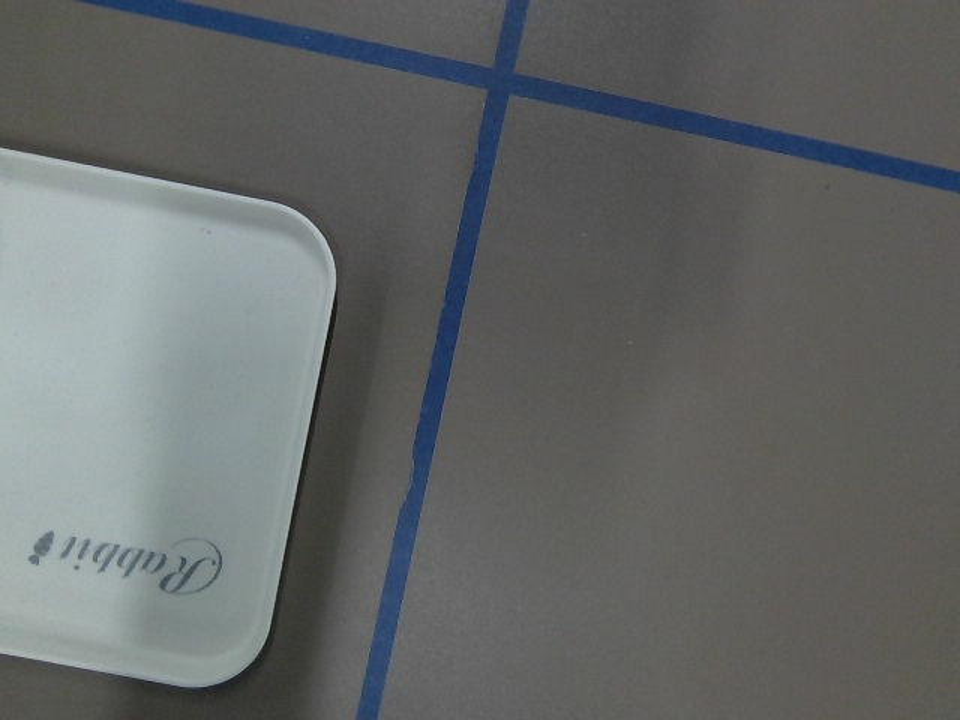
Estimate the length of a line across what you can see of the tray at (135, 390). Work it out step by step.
True size ≈ 22.7 cm
Edge pixels: (85, 667), (175, 184)
Size in pixels = sqrt((175 - 85)^2 + (667 - 184)^2) = 491 px
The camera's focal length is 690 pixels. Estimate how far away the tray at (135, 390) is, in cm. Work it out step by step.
Distance = focal length * true size / size in pixels = 690 * 22.7 / 491 = 31.9 cm
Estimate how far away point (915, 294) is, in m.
0.33
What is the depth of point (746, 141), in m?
0.33
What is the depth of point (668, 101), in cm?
32.8
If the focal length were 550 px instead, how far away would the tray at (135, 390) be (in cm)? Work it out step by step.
Distance = focal length * true size / size in pixels = 550 * 22.7 / 491 = 25.4 cm
